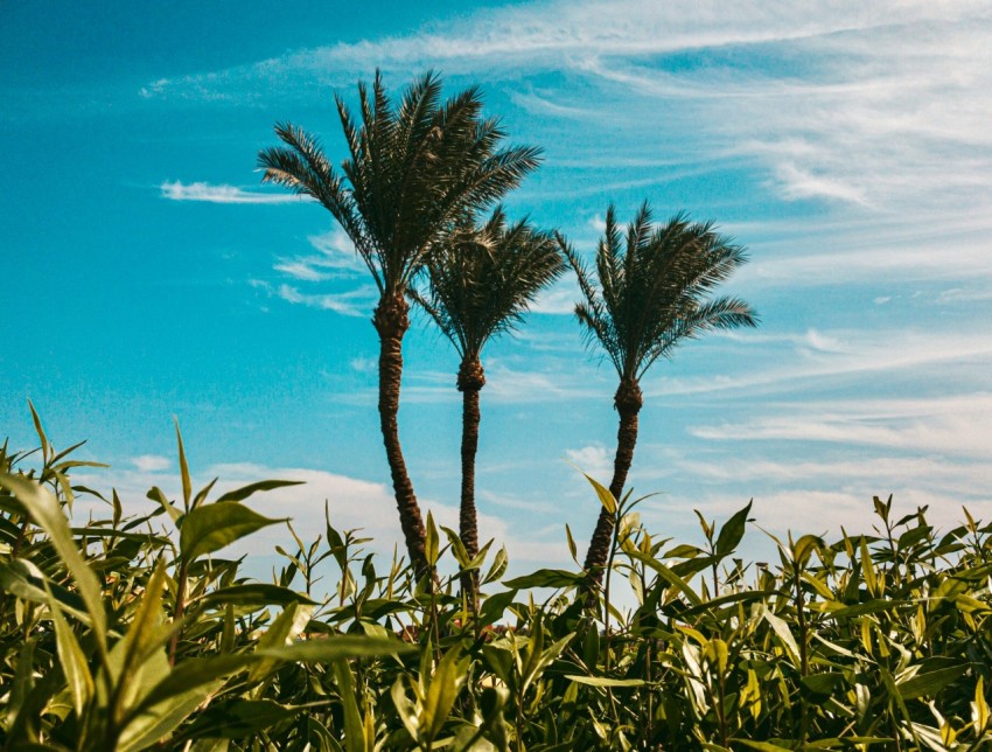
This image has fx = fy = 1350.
[INFO] the pointed green leaf @ [71, 660] / pixel [211, 523] distance: 141 millimeters
[INFO] distance from camera to the green leaf @ [336, 649]: 967 millimeters
[INFO] depth of the pointed green leaf @ [71, 660]: 977 millimeters
[INFO] estimated depth of pixel [659, 600]: 1077 millimeters
[INFO] camera-to-pixel [211, 523] distance: 983 millimeters
